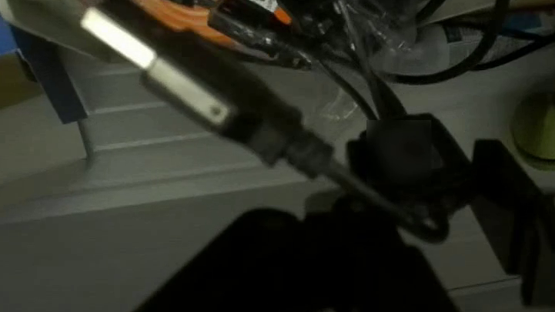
the point at column 536, row 137 camera distance: 41.7 centimeters
the point at column 496, row 91 camera depth: 43.1 centimeters
direct distance the point at column 177, row 189–the point at column 496, row 91: 25.7 centimeters
distance camera to the point at column 71, row 249: 43.4 centimeters
the point at column 177, row 189 camera depth: 43.0 centimeters
